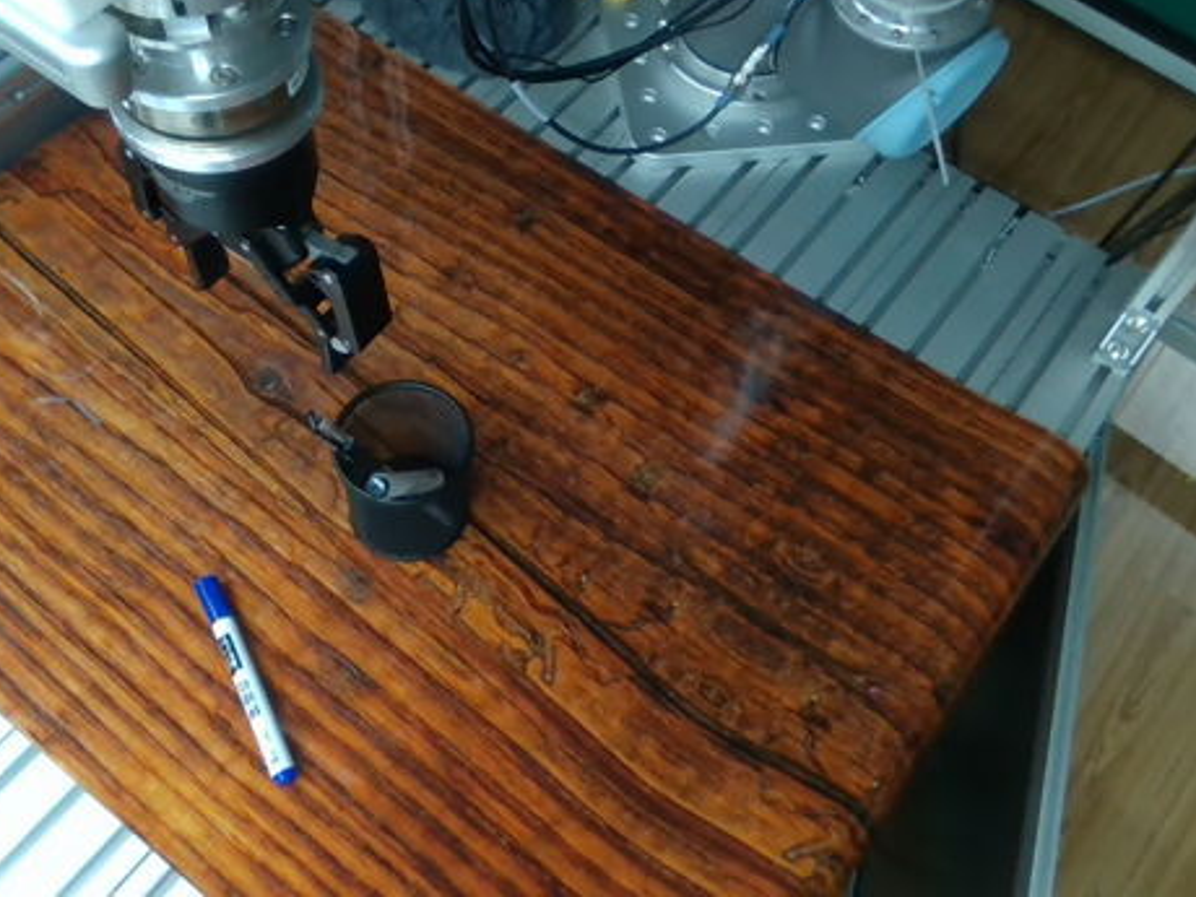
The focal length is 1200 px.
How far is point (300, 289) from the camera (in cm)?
57.2
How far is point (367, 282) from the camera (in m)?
0.555
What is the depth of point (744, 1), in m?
0.920
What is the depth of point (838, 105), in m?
0.901
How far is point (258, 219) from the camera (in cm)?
52.5
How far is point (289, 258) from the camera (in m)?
0.554
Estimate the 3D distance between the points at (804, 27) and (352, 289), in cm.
51.0
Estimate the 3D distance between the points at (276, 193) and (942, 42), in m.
0.527
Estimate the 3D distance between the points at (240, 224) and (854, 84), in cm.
53.6
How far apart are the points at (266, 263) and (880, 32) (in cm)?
49.7
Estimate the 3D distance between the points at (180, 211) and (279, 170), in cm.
5.0
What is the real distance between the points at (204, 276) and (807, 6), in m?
0.511
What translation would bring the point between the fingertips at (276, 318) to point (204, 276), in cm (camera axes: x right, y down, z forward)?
-4.0, -2.3, 0.2
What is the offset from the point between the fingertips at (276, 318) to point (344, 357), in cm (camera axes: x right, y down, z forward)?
4.1, 2.3, -3.6
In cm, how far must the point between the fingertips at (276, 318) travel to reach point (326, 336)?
6.9
